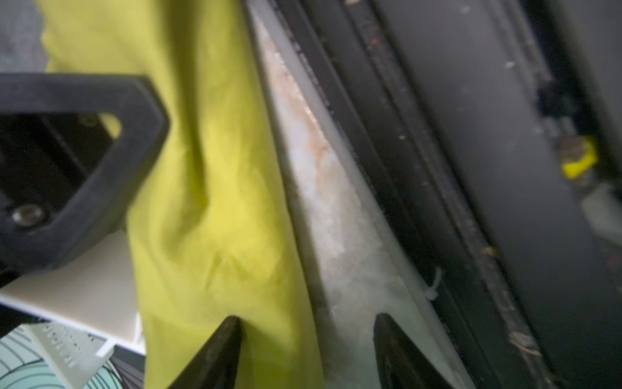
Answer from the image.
Lateral shift needed to align the end effector with the pants at (215, 202)? A rough figure will do. Tell me briefly. -> 3 cm to the left to line up with the pants at (215, 202).
Tell me the up/down offset of the pants at (215, 202) relative to the end effector's line of sight in the wrist image. A rough figure will do. Tell me briefly. -> That's 5 cm up, gripper frame.
